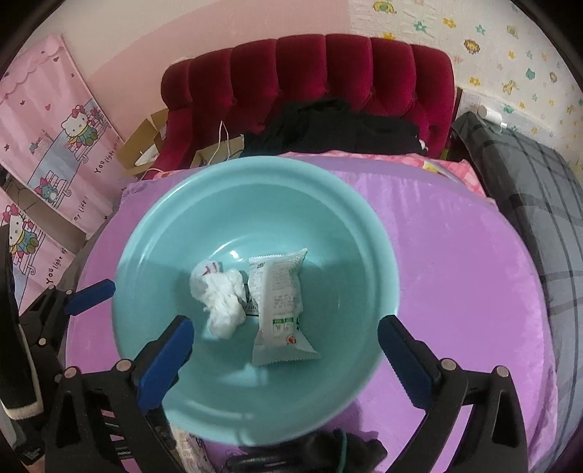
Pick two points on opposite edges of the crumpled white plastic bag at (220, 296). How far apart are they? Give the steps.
Actual size ~ 4.9 cm
Edges: (203, 305), (245, 285)
Size in the image = sqrt((245 - 203)**2 + (305 - 285)**2) = 47 px
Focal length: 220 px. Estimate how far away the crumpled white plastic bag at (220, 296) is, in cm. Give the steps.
Depth = focal length * actual size / size in the image = 220 * 4.9 / 47 = 22.9 cm
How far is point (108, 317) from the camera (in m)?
0.267
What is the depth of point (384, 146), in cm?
59.3
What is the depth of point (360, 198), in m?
0.186
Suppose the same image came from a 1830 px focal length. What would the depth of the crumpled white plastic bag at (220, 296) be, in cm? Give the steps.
Depth = focal length * actual size / size in the image = 1830 * 4.9 / 47 = 190.8 cm
